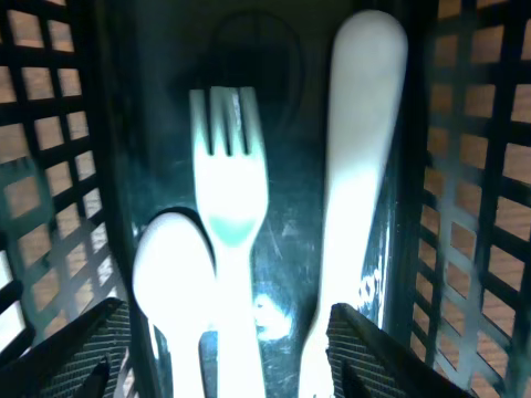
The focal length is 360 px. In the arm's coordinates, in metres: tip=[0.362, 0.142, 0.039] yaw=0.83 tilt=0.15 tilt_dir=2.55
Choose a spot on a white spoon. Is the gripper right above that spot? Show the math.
White spoon: pixel (174, 272)
Where the gripper would land: (228, 262)
Offset right in the picture ≈ -0.021 m
Offset up in the picture ≈ -0.003 m
Picture right, in the arm's axes = (cos(yaw), sin(yaw)) = (cos(0.83), sin(0.83)) = (0.675, 0.738)
Picture up, in the arm's axes = (-sin(yaw), cos(yaw)) = (-0.738, 0.675)
Move = offset right × picture right + offset up × picture up = -0.021 × (0.675, 0.738) + (-0.003) × (-0.738, 0.675) = (-0.012, -0.018) m
Goal = tip + move = (0.362, 0.142) + (-0.012, -0.018) = (0.350, 0.124) m
Length of the move = √((-0.012)² + (-0.018)²) = 0.022 m
Lined up (within 0.02 m)? 0.022 ≥ 0.02, so no
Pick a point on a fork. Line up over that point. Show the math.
Fork: pixel (230, 166)
Where the gripper would land: (228, 262)
Offset right in the picture ≈ -0.001 m
Offset up in the picture ≈ 0.036 m
Picture right, in the arm's axes = (cos(yaw), sin(yaw)) = (cos(0.83), sin(0.83)) = (0.675, 0.738)
Picture up, in the arm's axes = (-sin(yaw), cos(yaw)) = (-0.738, 0.675)
Move = offset right × picture right + offset up × picture up = -0.001 × (0.675, 0.738) + 0.036 × (-0.738, 0.675) = (-0.027, 0.024) m
Goal = tip + move = (0.362, 0.142) + (-0.027, 0.024) = (0.335, 0.166) m
Length of the move = √((-0.027)² + 0.024²) = 0.036 m
Lined up already (within 0.02 m)? 0.036 ≥ 0.02, so no
